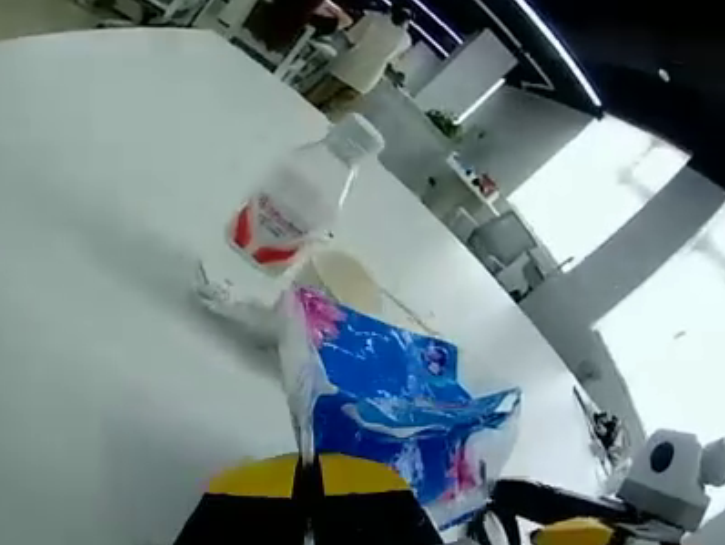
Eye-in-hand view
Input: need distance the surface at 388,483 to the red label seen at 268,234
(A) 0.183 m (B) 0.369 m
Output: (A)
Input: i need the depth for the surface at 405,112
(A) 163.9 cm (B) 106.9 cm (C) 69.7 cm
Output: (A)
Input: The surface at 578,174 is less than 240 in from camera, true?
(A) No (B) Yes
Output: (B)
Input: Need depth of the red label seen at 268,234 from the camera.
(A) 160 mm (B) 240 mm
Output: (B)
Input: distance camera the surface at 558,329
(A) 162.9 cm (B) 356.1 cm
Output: (A)
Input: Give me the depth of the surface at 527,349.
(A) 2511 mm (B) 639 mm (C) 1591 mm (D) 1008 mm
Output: (D)
